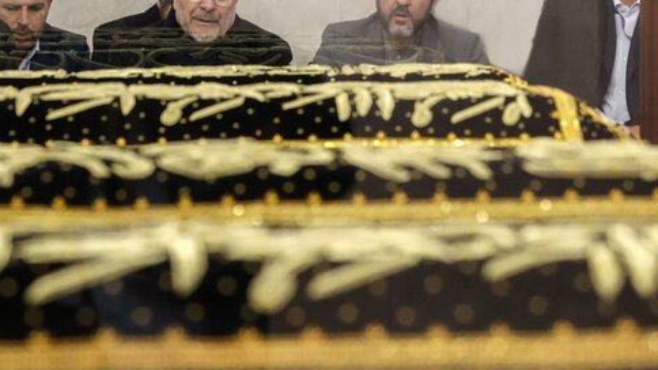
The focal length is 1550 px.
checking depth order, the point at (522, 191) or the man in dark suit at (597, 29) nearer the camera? point at (522, 191)
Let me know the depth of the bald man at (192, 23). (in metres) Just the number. 3.64
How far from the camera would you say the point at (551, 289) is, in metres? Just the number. 2.34
